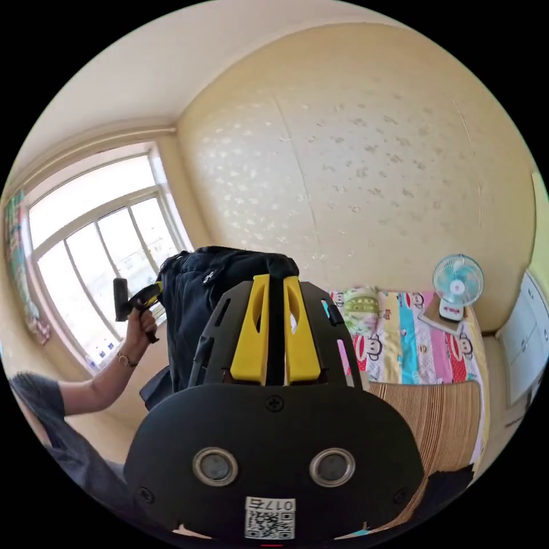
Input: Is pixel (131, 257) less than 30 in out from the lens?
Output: no
